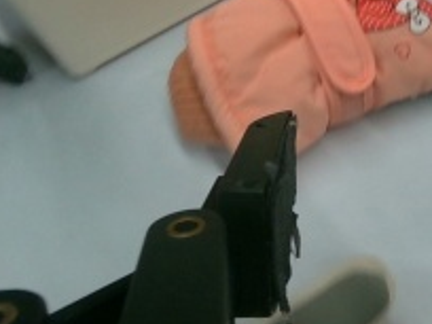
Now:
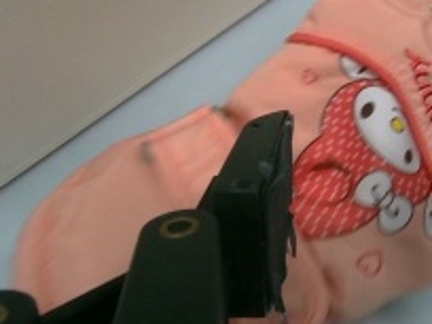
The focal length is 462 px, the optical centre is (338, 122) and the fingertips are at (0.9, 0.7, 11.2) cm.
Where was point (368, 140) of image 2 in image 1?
out of view
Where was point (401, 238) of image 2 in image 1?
[422, 38]
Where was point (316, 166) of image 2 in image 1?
out of view
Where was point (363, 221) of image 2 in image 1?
[399, 22]
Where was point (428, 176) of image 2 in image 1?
out of view
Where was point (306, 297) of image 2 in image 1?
[361, 67]
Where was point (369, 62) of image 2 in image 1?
out of view
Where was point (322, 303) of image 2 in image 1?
[372, 73]
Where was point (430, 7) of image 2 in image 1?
out of view
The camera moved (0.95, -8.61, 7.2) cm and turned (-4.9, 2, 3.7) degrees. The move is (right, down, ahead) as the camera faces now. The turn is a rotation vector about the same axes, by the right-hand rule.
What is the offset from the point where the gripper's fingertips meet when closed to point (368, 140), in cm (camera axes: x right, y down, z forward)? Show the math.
Match in image 1: out of view, so can't triangulate
Depth by eye ~ 12.6 cm
Right of the camera = (x - centre x) * depth / focal length = (368 - 338) * 12.6 / 462 = 0.8 cm
Down from the camera = (y - centre y) * depth / focal length = (140 - 122) * 12.6 / 462 = 0.5 cm
Offset = (right, down, depth) - fingertips = (0.8, 0.5, 12.6) - (0.9, 0.7, 11.2) = (-0.1, -0.2, 1.4) cm
Would the fingertips close on that exact spot? maybe
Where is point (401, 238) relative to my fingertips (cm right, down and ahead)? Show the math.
Match in image 1: (422, 38)
Lens distortion: small
With the camera's turn undone = (422, 38) rotated by (4.9, -2, -3.7) degrees = (400, -8)
Shift in y = -8 - 238 = -246 px
Pixels from centre = -8 - 122 = -130 px
Depth = (focal length * move down - pixels from centre * move ahead) / shift = (462 * (-8.61) - (-130) * 7.2) / (-246) = (-3977.82 - (-936)) / (-246) = -3041.82 / (-246) = 12.4 cm
Right of the camera = (x - centre x) * depth / focal length = (401 - 338) * 12.4 / 462 = 1.7 cm
Down from the camera = (y - centre y) * depth / focal length = (238 - 122) * 12.4 / 462 = 3.1 cm
Offset = (right, down, depth) - fingertips = (1.7, 3.1, 12.4) - (0.9, 0.7, 11.2) = (0.8, 2.4, 1.2) cm
Would the fingertips close on that exact spot? no
